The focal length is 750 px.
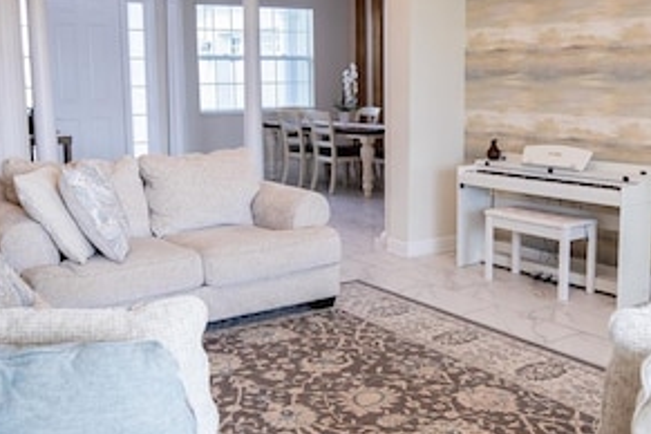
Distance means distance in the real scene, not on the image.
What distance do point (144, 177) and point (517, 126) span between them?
2541 millimetres

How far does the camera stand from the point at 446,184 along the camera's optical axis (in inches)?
217

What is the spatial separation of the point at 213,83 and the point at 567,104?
241 inches

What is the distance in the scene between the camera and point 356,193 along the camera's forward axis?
863cm

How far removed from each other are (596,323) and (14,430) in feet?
11.1

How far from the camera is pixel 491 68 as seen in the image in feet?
17.2

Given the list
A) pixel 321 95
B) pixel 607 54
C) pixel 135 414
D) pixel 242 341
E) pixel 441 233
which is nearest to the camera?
pixel 135 414

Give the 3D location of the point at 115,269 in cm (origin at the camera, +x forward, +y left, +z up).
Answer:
(353, 95, -24)

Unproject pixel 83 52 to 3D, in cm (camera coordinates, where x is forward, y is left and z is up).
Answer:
(903, 284, 197)

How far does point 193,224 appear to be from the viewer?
13.9 feet

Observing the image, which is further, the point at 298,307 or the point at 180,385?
the point at 298,307

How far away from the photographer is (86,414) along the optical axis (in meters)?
1.18

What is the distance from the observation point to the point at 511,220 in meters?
4.59

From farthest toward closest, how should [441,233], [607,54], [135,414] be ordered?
[441,233] > [607,54] > [135,414]

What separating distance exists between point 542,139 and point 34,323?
4.17 m

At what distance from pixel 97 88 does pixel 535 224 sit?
21.0ft

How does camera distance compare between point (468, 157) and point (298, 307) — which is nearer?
point (298, 307)

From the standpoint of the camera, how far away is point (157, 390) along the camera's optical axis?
1225 millimetres

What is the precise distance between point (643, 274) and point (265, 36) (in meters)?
7.27

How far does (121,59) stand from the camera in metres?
9.31

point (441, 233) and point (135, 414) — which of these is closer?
point (135, 414)

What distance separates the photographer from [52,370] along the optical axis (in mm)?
1184

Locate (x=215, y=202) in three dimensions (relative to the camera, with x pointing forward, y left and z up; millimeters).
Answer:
(4332, 615, 89)
